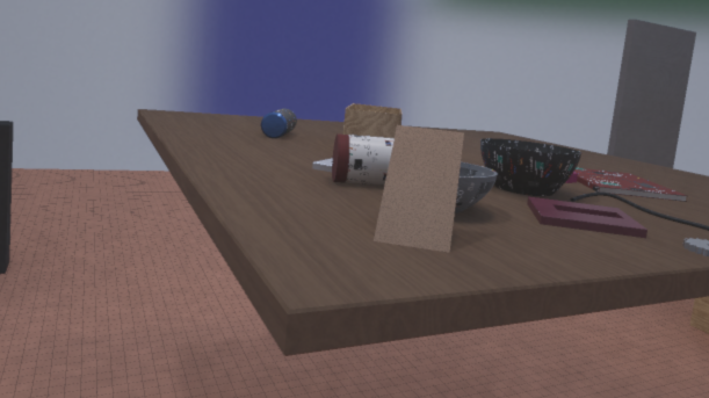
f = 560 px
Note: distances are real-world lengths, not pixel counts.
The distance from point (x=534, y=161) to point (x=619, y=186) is 9.4 inches.
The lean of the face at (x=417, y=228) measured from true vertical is 40°.
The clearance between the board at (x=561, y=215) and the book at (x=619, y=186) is 6.8 inches.
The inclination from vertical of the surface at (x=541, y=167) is 19°.
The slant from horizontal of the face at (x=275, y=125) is 90°.
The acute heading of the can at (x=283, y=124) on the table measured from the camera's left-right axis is 87°.
